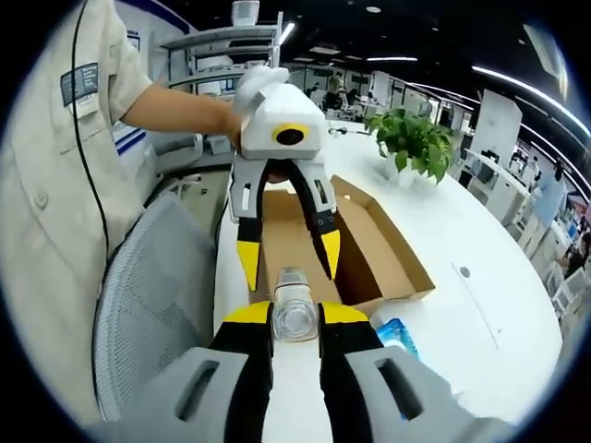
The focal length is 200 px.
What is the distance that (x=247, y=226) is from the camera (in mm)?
174

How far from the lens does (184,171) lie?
7.029ft

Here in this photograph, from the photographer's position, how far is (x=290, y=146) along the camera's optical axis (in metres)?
0.163

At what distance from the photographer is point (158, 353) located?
0.576 feet

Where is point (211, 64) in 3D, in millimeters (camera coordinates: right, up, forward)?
(-1665, 3042, 2659)

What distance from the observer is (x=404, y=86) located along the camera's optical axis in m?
4.352

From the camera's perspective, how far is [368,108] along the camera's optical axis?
4652 millimetres

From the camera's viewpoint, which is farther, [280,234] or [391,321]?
[280,234]

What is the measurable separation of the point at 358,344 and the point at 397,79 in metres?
6.916

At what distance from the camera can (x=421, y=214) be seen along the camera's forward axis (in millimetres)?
551

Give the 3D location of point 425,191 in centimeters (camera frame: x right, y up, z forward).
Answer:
(53.7, 11.2, 68.0)

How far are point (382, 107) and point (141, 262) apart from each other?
624.9cm

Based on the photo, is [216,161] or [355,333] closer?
[355,333]

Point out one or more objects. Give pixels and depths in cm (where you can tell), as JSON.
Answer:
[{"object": "bottle", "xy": [292, 309], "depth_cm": 10.4}, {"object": "white table", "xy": [480, 324]}, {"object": "open shoe box", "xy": [383, 249], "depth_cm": 37.3}]

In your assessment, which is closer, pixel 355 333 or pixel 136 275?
pixel 355 333

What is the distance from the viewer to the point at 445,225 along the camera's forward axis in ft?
1.679

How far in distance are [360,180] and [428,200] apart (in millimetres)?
284

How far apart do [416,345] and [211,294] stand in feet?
1.337
